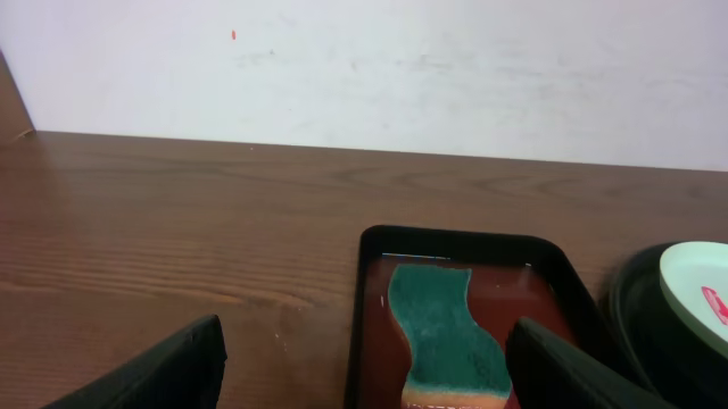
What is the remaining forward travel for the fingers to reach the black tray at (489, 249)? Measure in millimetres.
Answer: Estimated 235 millimetres.
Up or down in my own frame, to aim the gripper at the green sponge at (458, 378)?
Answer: You'd move down.
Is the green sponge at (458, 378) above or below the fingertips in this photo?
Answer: The green sponge at (458, 378) appears below the fingertips in the photo.
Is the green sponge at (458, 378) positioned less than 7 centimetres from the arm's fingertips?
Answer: No.
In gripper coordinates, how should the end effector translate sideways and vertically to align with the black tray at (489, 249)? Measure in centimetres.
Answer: Go 12 centimetres right and 13 centimetres down.
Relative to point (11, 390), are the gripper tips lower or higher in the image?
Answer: In the image, the gripper tips appear higher than point (11, 390).
